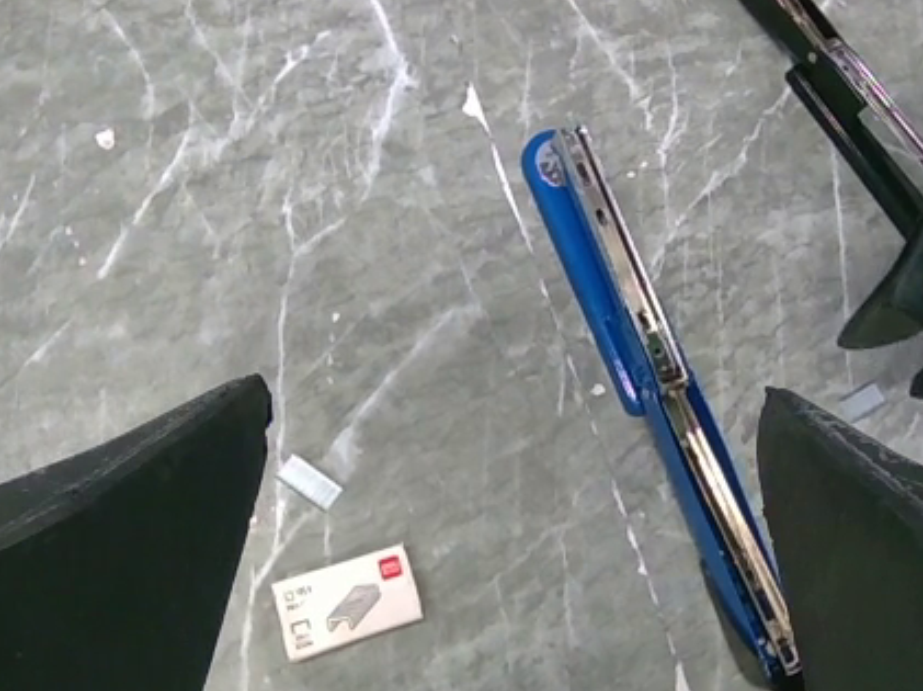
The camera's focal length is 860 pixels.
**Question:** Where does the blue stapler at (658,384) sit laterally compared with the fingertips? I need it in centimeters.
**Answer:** 5.6 centimeters right

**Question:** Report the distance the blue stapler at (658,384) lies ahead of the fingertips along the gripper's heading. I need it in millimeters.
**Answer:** roughly 141 millimeters

